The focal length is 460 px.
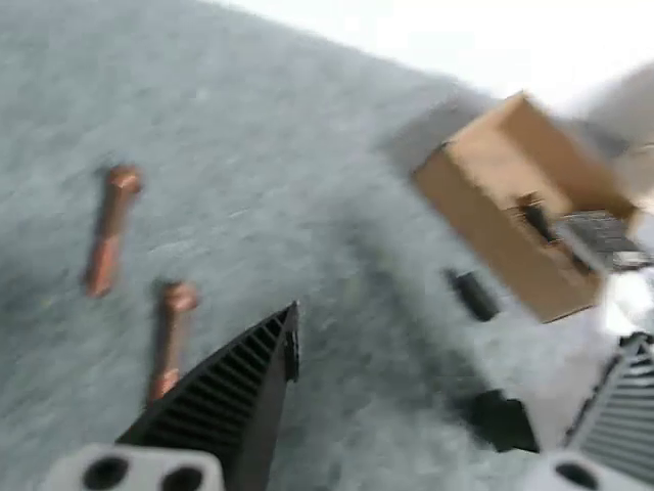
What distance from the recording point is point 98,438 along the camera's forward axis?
0.198 meters

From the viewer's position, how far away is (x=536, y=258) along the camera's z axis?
0.320m

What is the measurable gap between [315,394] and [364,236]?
4.53 inches

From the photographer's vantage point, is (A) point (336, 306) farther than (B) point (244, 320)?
Yes

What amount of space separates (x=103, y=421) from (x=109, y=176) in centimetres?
13.2

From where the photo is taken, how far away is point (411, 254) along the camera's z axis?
327mm

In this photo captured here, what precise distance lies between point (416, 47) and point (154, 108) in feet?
0.835

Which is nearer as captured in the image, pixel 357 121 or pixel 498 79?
pixel 357 121

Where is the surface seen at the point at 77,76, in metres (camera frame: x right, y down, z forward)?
(-0.154, -0.104, 0.287)

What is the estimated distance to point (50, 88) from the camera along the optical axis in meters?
0.275

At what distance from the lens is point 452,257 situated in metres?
0.342

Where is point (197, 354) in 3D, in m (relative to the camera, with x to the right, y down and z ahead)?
(-0.065, 0.055, 0.232)

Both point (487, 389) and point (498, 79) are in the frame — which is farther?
point (498, 79)

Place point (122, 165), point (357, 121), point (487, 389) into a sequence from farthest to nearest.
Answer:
point (357, 121)
point (487, 389)
point (122, 165)

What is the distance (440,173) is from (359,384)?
0.544 feet

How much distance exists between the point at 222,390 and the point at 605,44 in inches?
19.99

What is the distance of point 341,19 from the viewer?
1.315 ft

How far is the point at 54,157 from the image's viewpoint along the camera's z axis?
0.833 feet

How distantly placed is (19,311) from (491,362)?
27.1 cm

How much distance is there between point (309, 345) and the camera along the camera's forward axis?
25.9cm

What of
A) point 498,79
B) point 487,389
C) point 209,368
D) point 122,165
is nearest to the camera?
point 209,368

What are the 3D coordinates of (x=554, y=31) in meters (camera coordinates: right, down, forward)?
(0.211, -0.198, 0.430)

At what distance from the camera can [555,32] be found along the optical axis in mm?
431
